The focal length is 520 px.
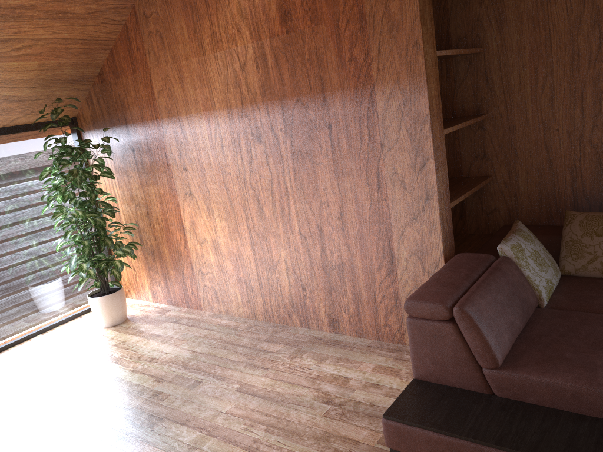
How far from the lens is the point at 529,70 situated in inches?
115

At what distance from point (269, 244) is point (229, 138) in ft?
2.33

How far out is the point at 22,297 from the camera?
154 inches

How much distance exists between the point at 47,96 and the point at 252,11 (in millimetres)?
1800

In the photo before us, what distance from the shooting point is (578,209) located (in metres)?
2.99

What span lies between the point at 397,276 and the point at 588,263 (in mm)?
957

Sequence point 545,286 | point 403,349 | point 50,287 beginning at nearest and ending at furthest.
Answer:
point 545,286, point 403,349, point 50,287

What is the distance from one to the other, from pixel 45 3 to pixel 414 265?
100 inches

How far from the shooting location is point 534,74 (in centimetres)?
292

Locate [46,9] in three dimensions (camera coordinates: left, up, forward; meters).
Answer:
(1.53, 1.27, 3.02)

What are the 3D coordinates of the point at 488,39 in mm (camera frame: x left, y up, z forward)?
(-1027, 1091, 3006)

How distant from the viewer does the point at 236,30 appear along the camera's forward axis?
9.80 ft

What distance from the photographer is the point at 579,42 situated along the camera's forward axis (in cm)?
275

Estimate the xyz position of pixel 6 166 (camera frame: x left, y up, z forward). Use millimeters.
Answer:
(2211, 452, 3798)

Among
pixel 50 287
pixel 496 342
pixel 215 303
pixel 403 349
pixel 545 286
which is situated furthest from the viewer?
pixel 50 287

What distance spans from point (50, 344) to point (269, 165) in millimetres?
2133

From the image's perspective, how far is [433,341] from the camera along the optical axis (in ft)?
7.02

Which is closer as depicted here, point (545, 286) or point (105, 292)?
point (545, 286)

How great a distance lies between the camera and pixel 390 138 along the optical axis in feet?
8.58

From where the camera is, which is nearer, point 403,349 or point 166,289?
point 403,349

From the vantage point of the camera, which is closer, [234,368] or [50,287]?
[234,368]

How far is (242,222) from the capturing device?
3.41m

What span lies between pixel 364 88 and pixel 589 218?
4.42 ft
